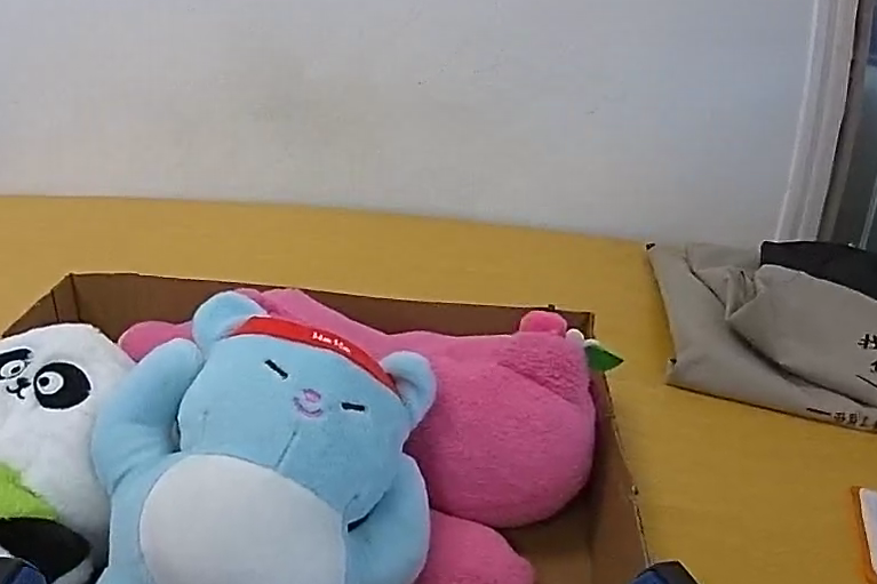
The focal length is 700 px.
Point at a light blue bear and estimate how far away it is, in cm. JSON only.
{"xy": [262, 481], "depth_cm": 29.7}
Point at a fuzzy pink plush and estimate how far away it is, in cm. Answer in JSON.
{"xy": [503, 450], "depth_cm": 38.1}
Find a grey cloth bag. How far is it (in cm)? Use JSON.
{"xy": [770, 337], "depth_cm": 58.2}
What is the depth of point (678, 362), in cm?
58.7
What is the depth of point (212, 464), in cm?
30.1
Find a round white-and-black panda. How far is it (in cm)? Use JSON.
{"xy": [7, 481], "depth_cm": 32.2}
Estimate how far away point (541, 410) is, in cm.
38.1
